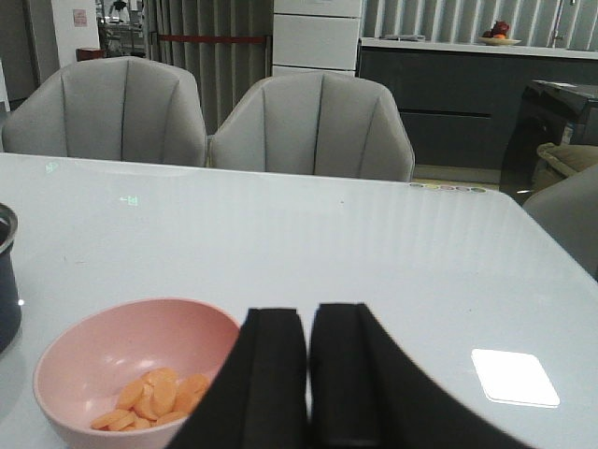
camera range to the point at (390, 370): 8.5 cm
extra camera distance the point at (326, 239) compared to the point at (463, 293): 10.4 cm
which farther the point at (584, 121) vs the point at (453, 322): the point at (584, 121)
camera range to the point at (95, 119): 115.7 cm
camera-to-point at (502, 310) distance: 49.2 cm
